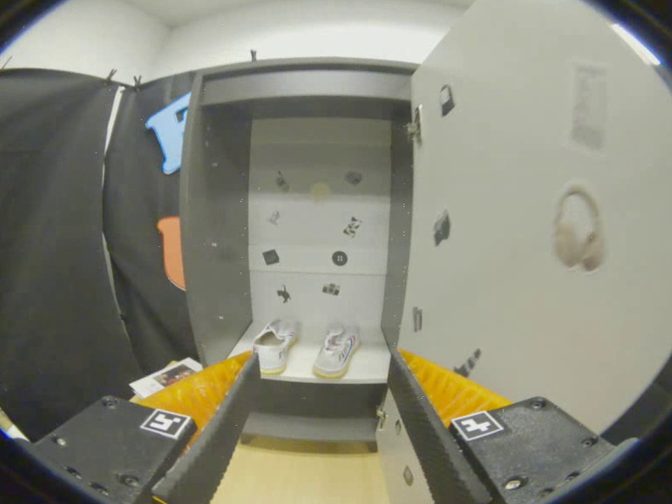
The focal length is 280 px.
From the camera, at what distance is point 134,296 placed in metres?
0.795

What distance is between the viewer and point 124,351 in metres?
0.791

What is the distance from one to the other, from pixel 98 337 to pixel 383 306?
0.998 meters

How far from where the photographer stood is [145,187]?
2.484ft

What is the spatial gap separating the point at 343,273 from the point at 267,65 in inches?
21.34

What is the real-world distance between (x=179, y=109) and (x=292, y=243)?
0.697m

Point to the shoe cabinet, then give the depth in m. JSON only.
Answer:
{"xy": [297, 220], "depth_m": 0.660}

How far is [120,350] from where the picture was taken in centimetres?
77.2

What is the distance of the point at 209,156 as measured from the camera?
0.418 meters

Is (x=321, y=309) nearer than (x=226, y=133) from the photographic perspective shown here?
No

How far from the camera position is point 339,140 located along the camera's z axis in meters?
0.624

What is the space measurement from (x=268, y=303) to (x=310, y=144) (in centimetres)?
47.2

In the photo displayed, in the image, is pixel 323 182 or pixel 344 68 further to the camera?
pixel 323 182

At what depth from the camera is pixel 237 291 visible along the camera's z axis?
0.596 meters

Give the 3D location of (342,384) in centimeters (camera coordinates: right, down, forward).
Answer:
(2.0, 40.1, 65.7)

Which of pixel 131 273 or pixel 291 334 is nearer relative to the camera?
pixel 291 334

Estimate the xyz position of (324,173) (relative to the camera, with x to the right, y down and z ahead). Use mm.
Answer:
(-26, -215, 639)

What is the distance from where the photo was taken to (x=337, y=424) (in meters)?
0.503
